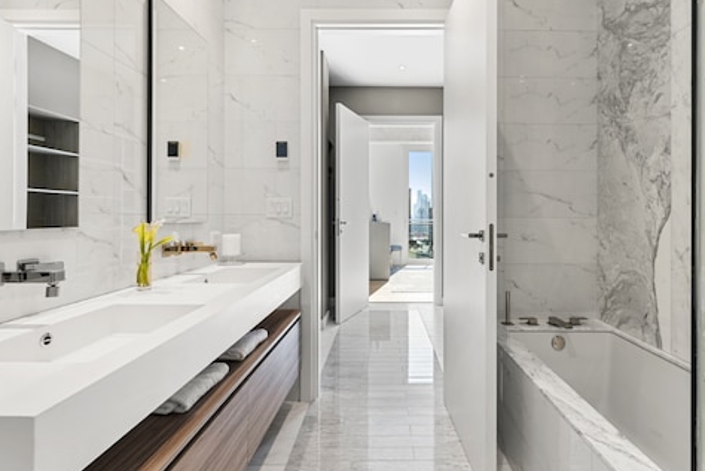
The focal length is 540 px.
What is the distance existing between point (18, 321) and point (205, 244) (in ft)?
4.37

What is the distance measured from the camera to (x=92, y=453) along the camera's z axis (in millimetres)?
908

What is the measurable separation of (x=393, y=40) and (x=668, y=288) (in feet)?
10.5

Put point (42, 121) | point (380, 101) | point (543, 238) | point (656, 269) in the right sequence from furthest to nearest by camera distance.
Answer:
point (380, 101) > point (543, 238) > point (656, 269) > point (42, 121)

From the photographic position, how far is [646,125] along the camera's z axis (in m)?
2.29

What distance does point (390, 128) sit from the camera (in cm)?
913

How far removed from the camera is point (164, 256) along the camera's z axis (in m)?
2.33

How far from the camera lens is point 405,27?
290 centimetres

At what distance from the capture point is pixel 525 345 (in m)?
2.52

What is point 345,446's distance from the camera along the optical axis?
2.46 metres

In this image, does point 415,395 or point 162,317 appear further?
point 415,395

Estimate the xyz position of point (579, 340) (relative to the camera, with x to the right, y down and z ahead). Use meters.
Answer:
(1.09, 0.51, 2.54)

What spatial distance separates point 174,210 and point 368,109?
4244mm

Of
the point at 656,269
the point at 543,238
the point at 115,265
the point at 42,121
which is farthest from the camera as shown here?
the point at 543,238

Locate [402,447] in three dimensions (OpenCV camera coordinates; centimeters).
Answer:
(23, 95, 243)

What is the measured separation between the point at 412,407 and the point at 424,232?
22.9 feet

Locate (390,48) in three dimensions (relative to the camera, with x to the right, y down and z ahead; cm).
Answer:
(34, -169, 475)

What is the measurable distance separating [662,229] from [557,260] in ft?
2.19

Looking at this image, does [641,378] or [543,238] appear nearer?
[641,378]

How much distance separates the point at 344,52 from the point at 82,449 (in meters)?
4.58

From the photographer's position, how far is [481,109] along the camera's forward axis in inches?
80.3

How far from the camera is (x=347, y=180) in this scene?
211 inches
